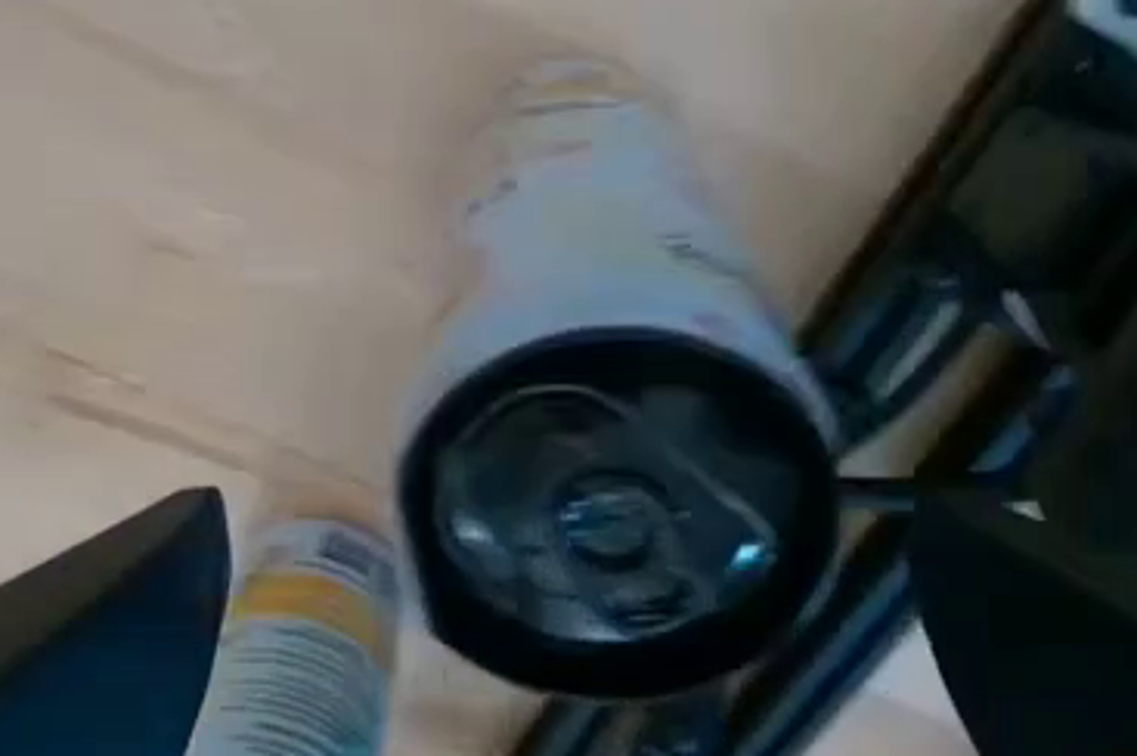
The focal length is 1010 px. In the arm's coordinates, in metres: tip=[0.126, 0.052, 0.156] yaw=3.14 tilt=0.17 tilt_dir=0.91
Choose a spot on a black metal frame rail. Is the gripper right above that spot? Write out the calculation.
Black metal frame rail: pixel (807, 680)
Where the gripper would land: (587, 495)
Offset right in the image ≈ 0.071 m
Offset up in the image ≈ -0.159 m
Image right, in the arm's axes = (cos(yaw), sin(yaw)) = (cos(3.14), sin(3.14)) = (-1.000, 0.002)
Image up, in the arm's axes = (-sin(yaw), cos(yaw)) = (-0.002, -1.000)
Move = offset right × image right + offset up × image up = 0.071 × (-1.000, 0.002) + (-0.159) × (-0.002, -1.000) = (-0.071, 0.159) m
New position = tip + move = (0.126, 0.052) + (-0.071, 0.159) = (0.055, 0.211) m
Distance to move = √((-0.071)² + 0.159²) = 0.174 m
Lined up (within 0.02 m)? 0.174 ≥ 0.02, so no
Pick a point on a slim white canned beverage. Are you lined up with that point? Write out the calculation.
Slim white canned beverage: pixel (605, 435)
Where the gripper would land: (587, 495)
Offset right in the image ≈ 0.002 m
Offset up in the image ≈ 0.007 m
Image right, in the arm's axes = (cos(yaw), sin(yaw)) = (cos(3.14), sin(3.14)) = (-1.000, 0.002)
Image up, in the arm's axes = (-sin(yaw), cos(yaw)) = (-0.002, -1.000)
Move = offset right × image right + offset up × image up = 0.002 × (-1.000, 0.002) + 0.007 × (-0.002, -1.000) = (-0.002, -0.007) m
New position = tip + move = (0.126, 0.052) + (-0.002, -0.007) = (0.124, 0.045) m
Distance to move = √((-0.002)² + (-0.007)²) = 0.007 m
Lined up (within 0.02 m)? 0.007 < 0.02, so yes
